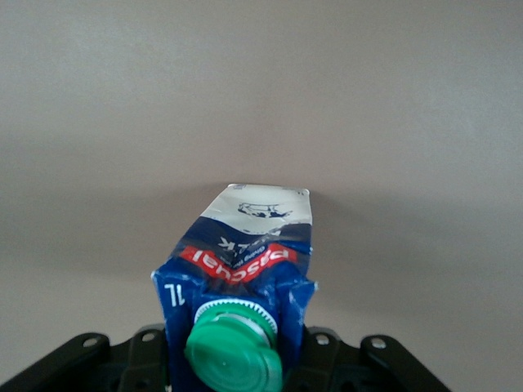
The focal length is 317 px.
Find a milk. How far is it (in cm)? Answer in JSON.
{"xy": [245, 254], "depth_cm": 14.4}
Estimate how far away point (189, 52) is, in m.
0.287
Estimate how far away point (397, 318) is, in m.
0.342
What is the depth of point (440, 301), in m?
0.336
